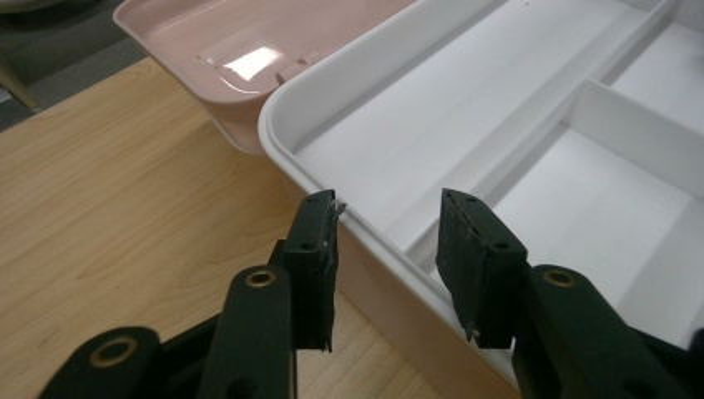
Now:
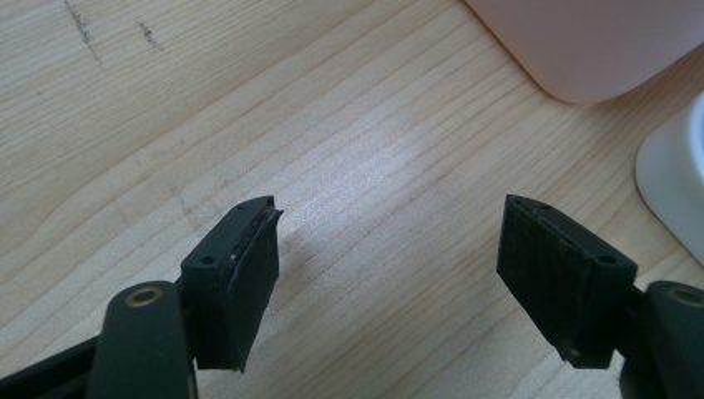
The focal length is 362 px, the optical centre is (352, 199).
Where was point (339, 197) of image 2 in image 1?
out of view
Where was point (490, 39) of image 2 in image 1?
[419, 379]
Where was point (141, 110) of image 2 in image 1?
out of view
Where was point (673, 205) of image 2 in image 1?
out of view
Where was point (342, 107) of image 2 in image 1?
out of view
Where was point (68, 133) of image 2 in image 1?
out of view
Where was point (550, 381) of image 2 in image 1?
out of view
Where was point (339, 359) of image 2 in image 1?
out of view
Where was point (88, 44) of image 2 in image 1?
out of view
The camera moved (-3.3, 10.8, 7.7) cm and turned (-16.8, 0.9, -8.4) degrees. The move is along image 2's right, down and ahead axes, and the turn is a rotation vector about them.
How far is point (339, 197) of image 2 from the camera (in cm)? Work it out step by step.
Same point in image 1: out of view, so can't triangulate
Estimated depth ≈ 12.8 cm
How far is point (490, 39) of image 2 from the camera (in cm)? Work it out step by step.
Same point in image 1: (419, 379)
Lens distortion: small
Without the rotation = (419, 379) rotated by (16.8, -0.9, 8.4) degrees = (390, 267)
Disparity in y = 267 - 39 = 228 px
Pixels from centre = 267 - 199 = 68 px
Depth = (focal length * move down - pixels from centre * move ahead) / disparity = (362 * 10.8 - 68 * 7.7) / 228 = (3909.6 - 523.6) / 228 = 3386 / 228 = 14.9 cm
